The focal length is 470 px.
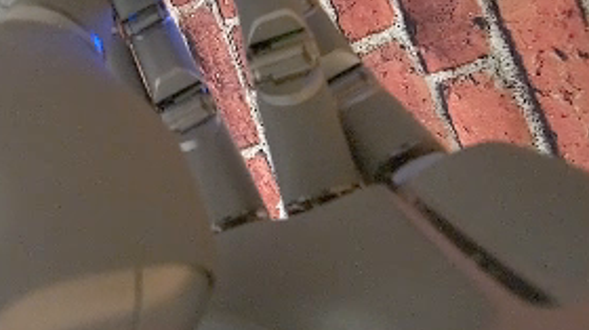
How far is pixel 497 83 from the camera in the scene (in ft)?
1.71

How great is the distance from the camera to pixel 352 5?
21.68 inches

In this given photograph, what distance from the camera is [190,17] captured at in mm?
640

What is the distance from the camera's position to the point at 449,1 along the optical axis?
20.27 inches

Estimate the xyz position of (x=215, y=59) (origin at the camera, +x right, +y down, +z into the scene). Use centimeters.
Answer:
(-10.9, -13.4, 64.0)

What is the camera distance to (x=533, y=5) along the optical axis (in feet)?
1.62

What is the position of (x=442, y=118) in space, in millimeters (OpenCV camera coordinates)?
(142, -47, 548)

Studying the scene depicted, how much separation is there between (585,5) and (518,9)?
1.78 inches

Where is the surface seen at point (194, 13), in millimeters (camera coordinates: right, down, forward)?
(-138, -195, 636)

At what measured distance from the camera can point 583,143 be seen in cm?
51.3

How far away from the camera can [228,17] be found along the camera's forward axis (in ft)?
2.02

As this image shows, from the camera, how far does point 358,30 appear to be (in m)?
0.56

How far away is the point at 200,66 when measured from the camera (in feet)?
2.13
